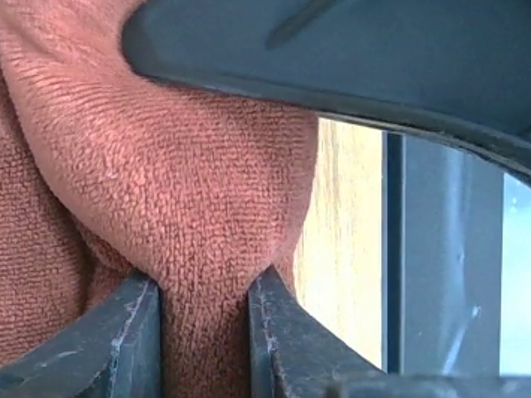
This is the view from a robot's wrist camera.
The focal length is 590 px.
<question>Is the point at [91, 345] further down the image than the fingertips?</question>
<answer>yes</answer>
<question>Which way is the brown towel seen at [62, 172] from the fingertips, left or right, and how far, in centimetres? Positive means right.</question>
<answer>-3.1</answer>
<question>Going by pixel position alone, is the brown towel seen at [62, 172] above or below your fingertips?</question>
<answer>above</answer>
